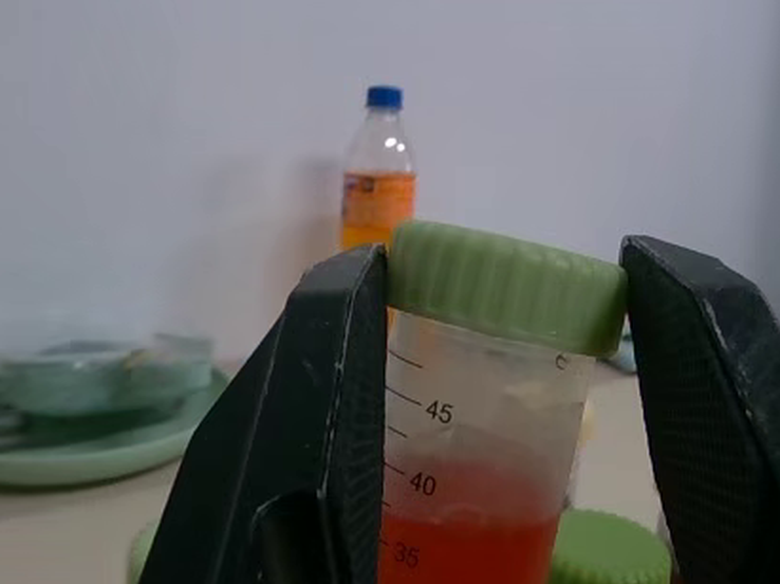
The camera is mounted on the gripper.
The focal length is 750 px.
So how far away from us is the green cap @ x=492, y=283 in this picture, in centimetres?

10.0 cm

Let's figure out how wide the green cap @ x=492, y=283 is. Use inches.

0.5 in

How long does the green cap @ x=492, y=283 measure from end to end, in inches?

1.3 in

